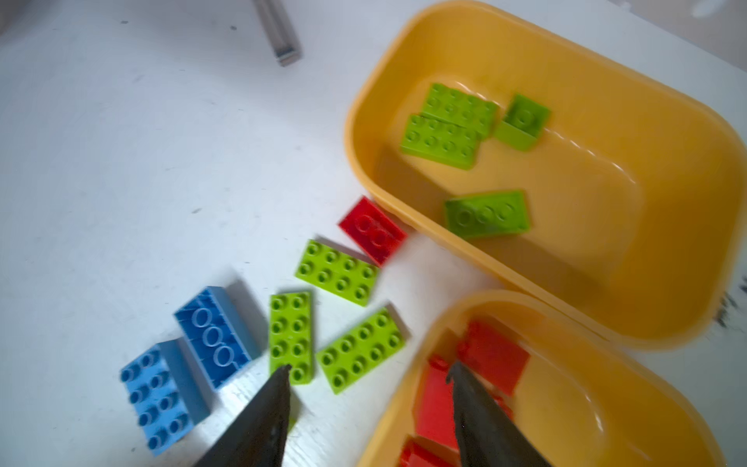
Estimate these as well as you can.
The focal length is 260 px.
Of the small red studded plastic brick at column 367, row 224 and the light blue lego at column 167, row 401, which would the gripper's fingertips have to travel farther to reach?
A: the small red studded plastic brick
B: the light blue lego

B

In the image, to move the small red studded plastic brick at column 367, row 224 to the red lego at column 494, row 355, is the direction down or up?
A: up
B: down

B

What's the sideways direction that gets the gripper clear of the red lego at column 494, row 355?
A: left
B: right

A

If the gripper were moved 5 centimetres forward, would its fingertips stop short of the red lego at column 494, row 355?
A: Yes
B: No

A

